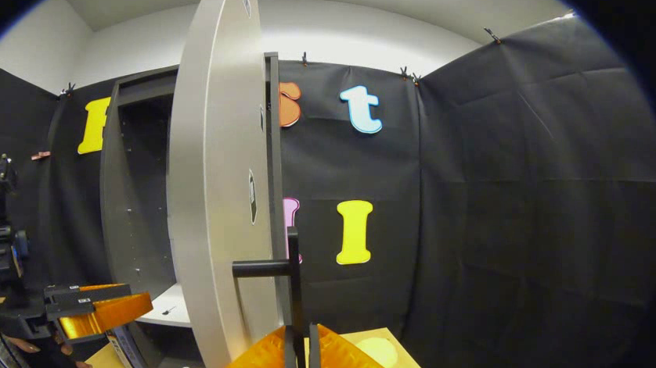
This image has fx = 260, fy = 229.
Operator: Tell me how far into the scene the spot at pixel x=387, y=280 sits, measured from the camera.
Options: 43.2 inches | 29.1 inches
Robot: 43.2 inches
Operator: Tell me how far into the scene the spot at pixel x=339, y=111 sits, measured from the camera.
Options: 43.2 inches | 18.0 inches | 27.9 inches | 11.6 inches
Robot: 43.2 inches
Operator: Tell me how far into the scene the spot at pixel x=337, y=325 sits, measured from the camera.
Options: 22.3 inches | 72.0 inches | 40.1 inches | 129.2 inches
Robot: 40.1 inches
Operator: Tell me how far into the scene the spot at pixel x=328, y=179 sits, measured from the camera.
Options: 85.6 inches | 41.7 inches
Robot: 41.7 inches
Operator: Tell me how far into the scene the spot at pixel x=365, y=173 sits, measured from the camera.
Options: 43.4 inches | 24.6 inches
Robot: 43.4 inches
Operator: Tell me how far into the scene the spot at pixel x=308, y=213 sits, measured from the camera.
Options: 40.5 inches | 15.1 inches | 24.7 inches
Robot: 40.5 inches
